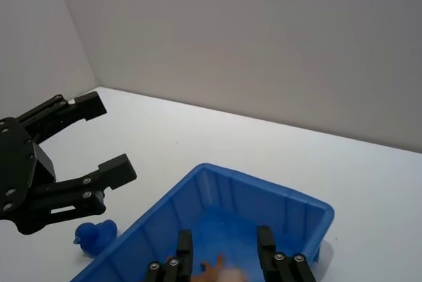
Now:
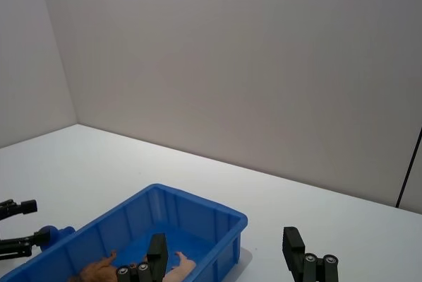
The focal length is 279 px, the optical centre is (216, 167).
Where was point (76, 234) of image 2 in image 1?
[120, 241]
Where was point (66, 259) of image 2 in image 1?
[112, 272]
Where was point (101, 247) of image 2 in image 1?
[150, 249]
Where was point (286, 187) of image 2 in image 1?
[360, 151]
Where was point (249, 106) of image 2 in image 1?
[310, 49]
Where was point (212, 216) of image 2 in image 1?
[281, 205]
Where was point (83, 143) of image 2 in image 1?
[110, 110]
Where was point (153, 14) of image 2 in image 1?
out of view
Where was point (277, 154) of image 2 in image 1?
[347, 110]
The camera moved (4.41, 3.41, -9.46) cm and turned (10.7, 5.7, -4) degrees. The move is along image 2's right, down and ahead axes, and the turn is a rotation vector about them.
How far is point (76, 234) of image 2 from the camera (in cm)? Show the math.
Match in image 1: (120, 241)
Lens distortion: small
Without the rotation = (120, 241) rotated by (-10.7, -5.7, 4) degrees = (72, 296)
Shift in y = 296 - 234 = 62 px
Pixels from centre = 296 - 167 = 129 px
Depth = (focal length * move down - pixels from centre * move ahead) / shift = (279 * 3.41 - 129 * (-9.46)) / 62 = (951.39 - (-1220.34)) / 62 = 2171.73 / 62 = 35.0 cm
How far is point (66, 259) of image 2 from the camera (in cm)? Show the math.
Match in image 1: (112, 272)
Lens distortion: small
Without the rotation = (112, 272) rotated by (-10.7, -5.7, 4) degrees = (57, 334)
Shift in y = 334 - 259 = 75 px
Pixels from centre = 334 - 167 = 167 px
Depth = (focal length * move down - pixels from centre * move ahead) / shift = (279 * 3.41 - 167 * (-9.46)) / 75 = (951.39 - (-1579.82)) / 75 = 2531.21 / 75 = 33.7 cm
